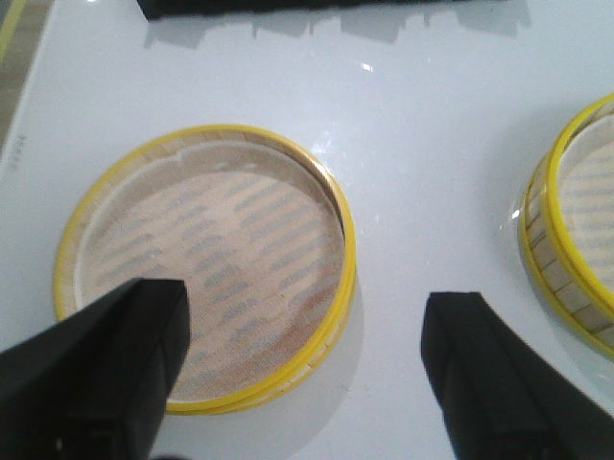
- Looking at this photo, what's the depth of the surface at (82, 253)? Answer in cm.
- 38.0 cm
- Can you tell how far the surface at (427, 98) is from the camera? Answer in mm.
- 448 mm
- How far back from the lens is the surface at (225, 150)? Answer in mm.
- 413 mm
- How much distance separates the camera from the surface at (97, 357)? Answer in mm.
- 84 mm
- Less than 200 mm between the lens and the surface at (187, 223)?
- No
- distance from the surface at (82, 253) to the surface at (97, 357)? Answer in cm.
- 32.9 cm
